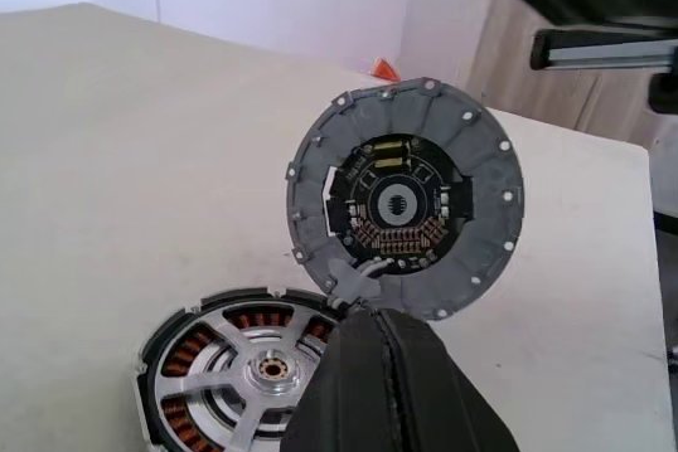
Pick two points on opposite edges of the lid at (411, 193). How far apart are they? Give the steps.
True size ≈ 8.0 cm
Edge pixels: (293, 160), (521, 225)
Apparent size = √((521 - 293)² + (225 - 160)²) = 237 px
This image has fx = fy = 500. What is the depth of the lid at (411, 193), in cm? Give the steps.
Depth = focal length · true size / apparent size = 500 · 8.0 / 237 = 16.9 cm
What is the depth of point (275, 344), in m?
0.170
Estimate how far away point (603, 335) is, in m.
0.244
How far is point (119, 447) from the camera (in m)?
0.158
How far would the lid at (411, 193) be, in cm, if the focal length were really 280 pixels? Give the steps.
Depth = focal length · true size / apparent size = 280 · 8.0 / 237 = 9.5 cm
